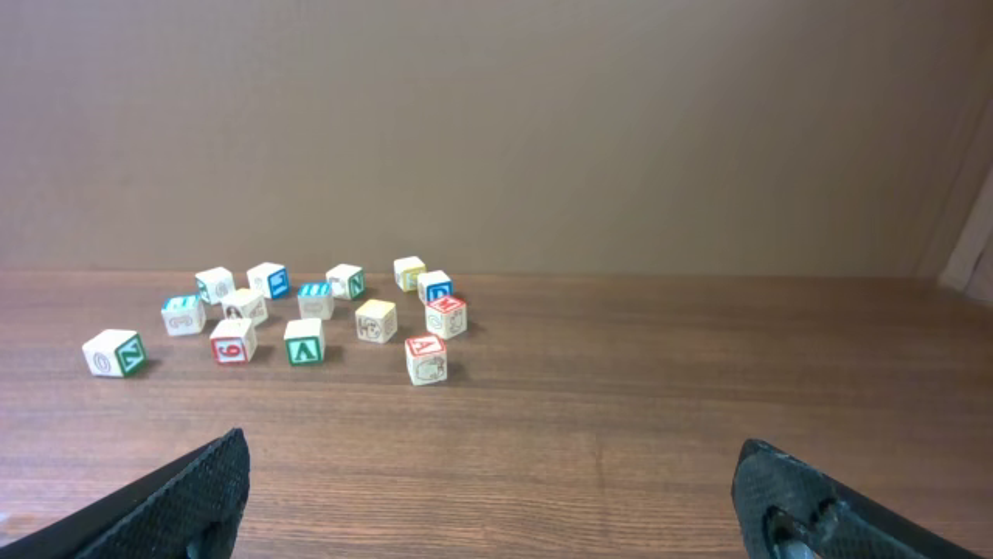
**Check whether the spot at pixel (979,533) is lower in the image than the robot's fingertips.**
Yes

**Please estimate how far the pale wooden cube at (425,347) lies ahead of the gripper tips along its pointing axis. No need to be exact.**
12 inches

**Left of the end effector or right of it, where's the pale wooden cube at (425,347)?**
Left

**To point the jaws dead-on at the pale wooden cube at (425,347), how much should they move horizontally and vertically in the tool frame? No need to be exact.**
Left: 2 inches; down: 6 inches

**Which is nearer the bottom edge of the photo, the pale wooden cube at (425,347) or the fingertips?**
The fingertips

